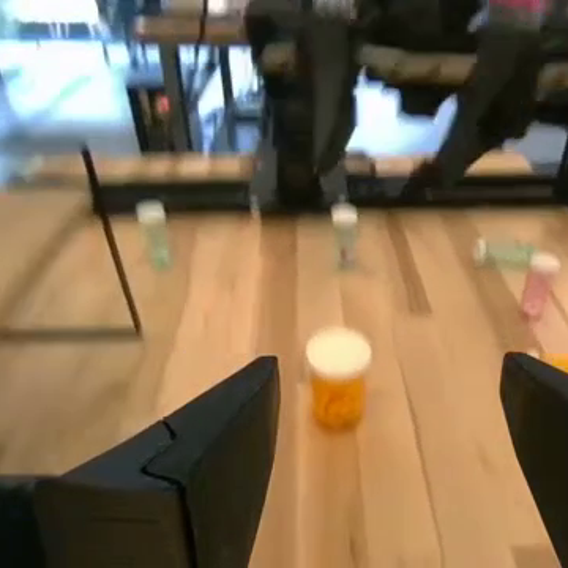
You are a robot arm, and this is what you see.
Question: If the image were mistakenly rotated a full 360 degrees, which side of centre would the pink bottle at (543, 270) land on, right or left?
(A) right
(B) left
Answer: A

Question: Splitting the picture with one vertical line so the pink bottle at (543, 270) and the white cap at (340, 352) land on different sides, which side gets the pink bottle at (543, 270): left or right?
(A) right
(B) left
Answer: A

